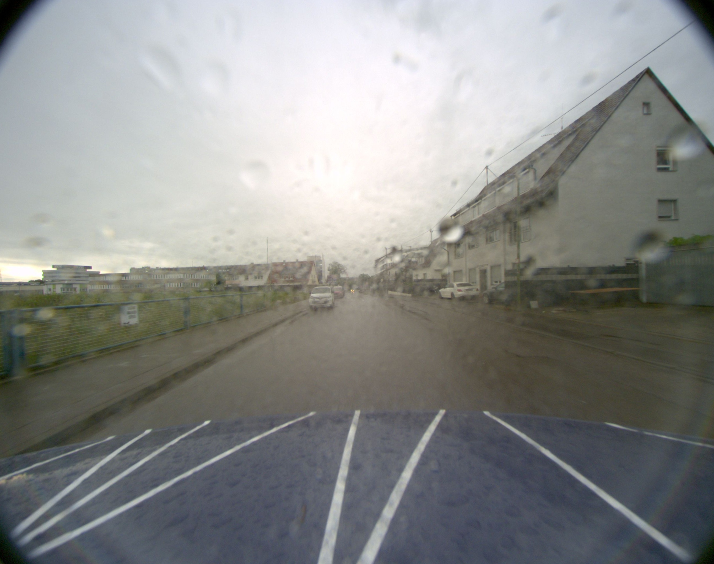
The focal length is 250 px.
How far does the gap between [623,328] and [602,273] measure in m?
5.07

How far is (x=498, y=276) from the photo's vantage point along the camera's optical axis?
19445 mm

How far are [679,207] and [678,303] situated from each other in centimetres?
767

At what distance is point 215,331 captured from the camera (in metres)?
8.76

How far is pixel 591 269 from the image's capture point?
37.0 ft

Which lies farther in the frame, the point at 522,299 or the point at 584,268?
the point at 584,268

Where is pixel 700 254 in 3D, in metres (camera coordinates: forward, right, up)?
(9.32, 12.70, 1.12)

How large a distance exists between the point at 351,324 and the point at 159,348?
6219 millimetres

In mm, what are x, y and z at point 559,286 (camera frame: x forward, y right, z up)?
(11247, 9038, -67)

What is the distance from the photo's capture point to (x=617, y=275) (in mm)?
11310

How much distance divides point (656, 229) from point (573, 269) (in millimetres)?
5048

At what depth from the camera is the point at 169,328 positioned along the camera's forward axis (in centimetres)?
768

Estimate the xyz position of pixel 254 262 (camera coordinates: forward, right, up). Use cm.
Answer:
(7196, -2975, 643)

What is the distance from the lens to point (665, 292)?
1036cm

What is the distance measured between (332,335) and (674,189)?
65.3 feet

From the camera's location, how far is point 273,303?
60.4ft

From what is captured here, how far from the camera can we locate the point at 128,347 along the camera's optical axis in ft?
21.0

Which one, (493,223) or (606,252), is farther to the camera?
(493,223)

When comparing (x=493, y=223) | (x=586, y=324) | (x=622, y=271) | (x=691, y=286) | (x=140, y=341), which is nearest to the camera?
(x=140, y=341)

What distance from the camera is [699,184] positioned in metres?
13.5

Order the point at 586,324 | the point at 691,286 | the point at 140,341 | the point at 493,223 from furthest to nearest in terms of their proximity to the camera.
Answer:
1. the point at 493,223
2. the point at 691,286
3. the point at 586,324
4. the point at 140,341

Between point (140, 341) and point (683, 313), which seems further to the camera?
point (683, 313)

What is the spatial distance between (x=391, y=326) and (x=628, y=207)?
1489 centimetres
